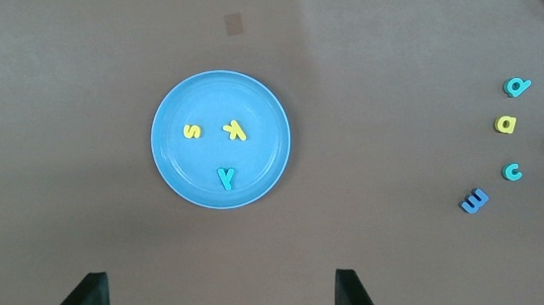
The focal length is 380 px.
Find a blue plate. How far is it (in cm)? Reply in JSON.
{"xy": [219, 123], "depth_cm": 55.7}
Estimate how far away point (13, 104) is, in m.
0.565
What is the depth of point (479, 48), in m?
0.544
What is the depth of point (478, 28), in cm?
54.0
